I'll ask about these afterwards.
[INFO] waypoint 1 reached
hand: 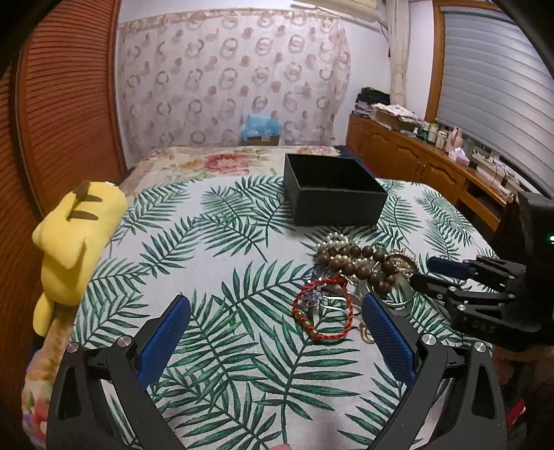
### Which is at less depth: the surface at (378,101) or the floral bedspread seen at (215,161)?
floral bedspread seen at (215,161)

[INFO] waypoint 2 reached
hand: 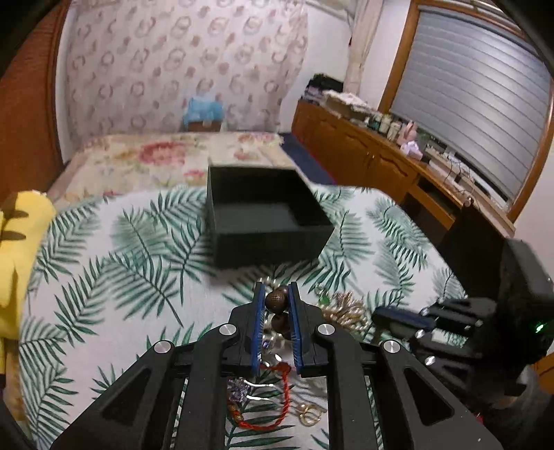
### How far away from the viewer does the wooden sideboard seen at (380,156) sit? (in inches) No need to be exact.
51

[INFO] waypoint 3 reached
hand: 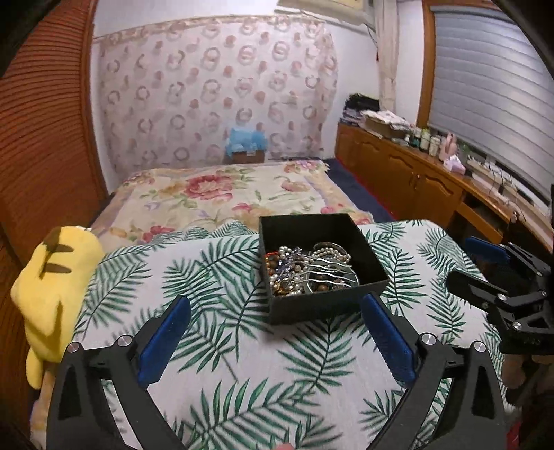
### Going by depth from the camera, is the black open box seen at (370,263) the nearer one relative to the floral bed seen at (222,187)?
Yes.

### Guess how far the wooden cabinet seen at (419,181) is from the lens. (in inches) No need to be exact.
48

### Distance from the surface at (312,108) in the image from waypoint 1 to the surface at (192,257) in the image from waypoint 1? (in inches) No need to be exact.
86

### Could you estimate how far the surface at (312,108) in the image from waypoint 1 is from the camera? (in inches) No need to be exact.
74

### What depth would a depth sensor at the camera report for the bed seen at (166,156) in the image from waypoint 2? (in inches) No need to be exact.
36

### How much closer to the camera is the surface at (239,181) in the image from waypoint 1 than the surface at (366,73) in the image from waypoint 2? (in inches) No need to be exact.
47

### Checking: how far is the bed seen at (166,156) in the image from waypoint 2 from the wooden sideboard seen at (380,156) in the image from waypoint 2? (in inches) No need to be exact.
53

